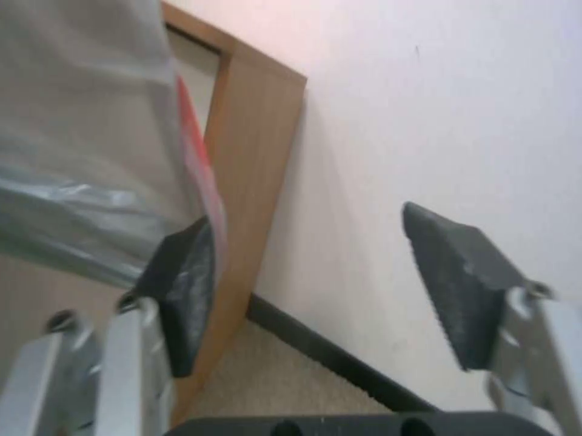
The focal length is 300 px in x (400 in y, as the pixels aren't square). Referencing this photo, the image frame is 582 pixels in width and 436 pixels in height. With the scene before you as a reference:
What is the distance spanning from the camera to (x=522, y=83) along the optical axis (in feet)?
1.637

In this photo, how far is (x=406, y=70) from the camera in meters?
0.540

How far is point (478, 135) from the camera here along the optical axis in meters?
0.533

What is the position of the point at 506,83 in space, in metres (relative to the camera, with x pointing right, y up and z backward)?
(0.371, 0.175, -0.505)

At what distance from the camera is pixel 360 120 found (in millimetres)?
577

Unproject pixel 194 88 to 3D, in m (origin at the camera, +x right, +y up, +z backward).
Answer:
(-0.099, 0.099, -0.297)

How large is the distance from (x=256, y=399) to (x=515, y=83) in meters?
0.640

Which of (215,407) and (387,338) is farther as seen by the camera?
(387,338)

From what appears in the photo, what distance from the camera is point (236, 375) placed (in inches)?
23.59

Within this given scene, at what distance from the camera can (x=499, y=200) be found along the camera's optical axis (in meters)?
0.547

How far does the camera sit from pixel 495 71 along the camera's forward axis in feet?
1.657

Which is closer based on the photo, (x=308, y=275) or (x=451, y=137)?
(x=451, y=137)

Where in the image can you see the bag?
(79,152)

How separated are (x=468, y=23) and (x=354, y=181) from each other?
28.1 centimetres

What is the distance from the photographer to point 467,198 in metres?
0.559

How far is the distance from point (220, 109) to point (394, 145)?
38.8 centimetres

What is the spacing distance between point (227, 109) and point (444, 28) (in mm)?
425
